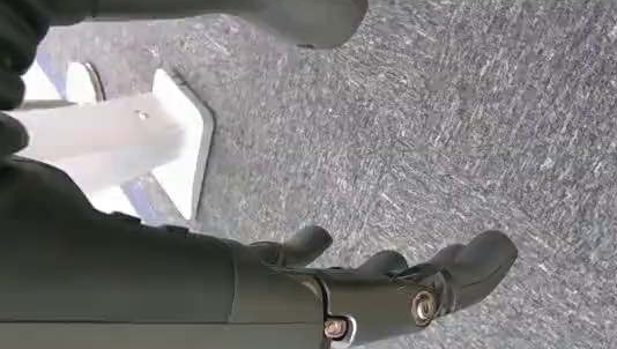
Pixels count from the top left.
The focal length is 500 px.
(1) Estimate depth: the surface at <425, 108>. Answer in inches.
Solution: 25.4 in
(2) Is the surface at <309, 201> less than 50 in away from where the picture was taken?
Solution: yes
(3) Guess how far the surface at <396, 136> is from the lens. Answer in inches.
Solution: 27.2 in
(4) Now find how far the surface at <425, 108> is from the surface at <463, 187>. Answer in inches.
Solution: 4.6 in
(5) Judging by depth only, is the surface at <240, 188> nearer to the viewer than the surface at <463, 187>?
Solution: no
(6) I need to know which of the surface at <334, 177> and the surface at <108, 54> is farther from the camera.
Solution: the surface at <108, 54>
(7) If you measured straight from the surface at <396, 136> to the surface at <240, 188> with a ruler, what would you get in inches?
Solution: 17.0 in
